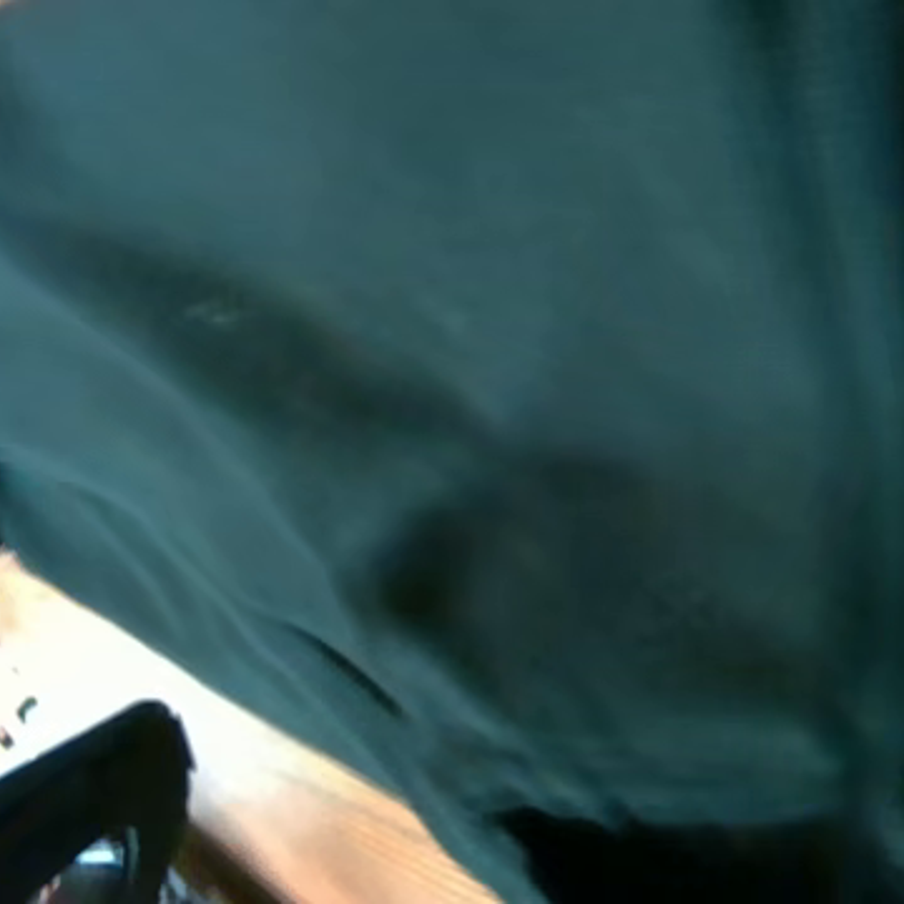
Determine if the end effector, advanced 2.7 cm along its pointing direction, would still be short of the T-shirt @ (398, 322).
yes
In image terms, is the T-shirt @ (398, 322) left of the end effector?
yes
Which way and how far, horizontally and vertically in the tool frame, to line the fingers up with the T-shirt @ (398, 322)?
2.2 cm to the left and 4.0 cm up
